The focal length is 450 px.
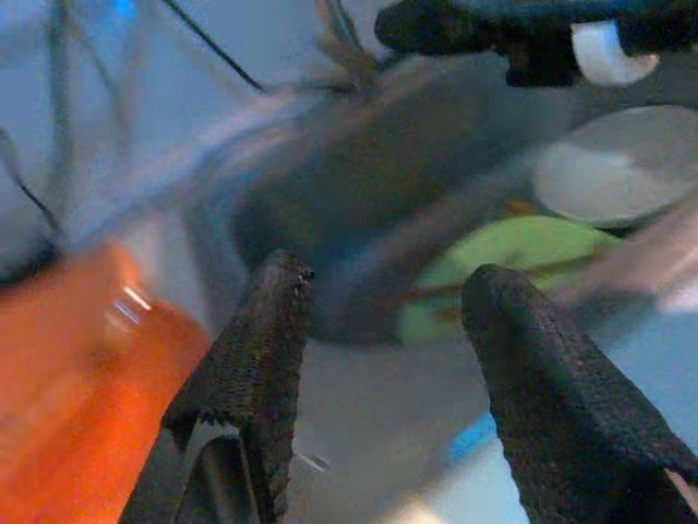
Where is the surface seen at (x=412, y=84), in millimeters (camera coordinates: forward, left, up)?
(496, -71, 207)

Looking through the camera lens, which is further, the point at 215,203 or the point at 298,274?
the point at 215,203

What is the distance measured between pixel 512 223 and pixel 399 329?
18.2 cm

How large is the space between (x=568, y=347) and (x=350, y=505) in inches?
4.45

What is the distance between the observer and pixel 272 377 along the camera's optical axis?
6.8 centimetres

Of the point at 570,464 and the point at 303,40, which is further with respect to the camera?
the point at 303,40

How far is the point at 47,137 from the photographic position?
16.97 inches

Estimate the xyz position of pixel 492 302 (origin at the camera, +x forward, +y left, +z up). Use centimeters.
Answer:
(9.2, -3.0, -0.8)

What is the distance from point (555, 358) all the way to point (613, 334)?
115 millimetres

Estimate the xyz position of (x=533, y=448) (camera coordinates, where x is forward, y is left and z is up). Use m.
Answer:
(0.073, -0.031, -0.030)

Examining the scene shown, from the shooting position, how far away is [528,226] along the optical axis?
0.47 metres

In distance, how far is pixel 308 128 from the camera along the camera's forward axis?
50.8 cm

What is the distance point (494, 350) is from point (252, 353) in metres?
0.05

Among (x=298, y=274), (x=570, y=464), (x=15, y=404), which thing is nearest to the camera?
(x=570, y=464)

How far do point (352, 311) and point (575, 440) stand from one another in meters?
0.42

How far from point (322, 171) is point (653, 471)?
1.472 feet

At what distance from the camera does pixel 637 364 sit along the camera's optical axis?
152 millimetres

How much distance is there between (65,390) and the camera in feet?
0.85

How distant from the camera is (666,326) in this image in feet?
0.52

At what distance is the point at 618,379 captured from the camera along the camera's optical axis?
6.6 centimetres

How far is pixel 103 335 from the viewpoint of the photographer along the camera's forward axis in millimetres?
260

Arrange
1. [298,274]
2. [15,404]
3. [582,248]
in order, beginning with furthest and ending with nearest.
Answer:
[582,248] > [15,404] > [298,274]

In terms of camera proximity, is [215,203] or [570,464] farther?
[215,203]
